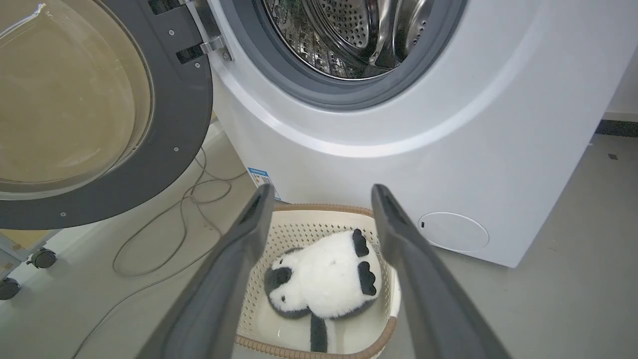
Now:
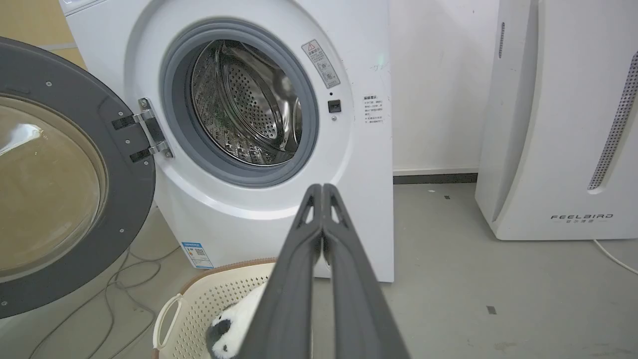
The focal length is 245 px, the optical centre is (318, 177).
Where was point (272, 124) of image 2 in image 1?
[363, 27]
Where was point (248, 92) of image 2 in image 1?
out of view
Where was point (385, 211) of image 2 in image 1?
[553, 171]
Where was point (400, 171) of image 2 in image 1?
hidden
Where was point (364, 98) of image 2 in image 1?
out of view
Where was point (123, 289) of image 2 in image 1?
[196, 204]
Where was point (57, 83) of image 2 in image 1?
out of view
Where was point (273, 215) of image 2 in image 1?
[355, 151]
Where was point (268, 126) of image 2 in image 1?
[358, 29]
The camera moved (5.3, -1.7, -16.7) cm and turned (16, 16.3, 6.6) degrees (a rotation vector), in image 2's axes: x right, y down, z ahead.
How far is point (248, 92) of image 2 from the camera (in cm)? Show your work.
Match in image 1: out of view, so can't triangulate
Depth ≈ 85.3 cm
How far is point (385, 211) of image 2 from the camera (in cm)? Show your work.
Match in image 1: (553, 171)
Lens distortion: too large to triangulate
Depth ≈ 51.2 cm
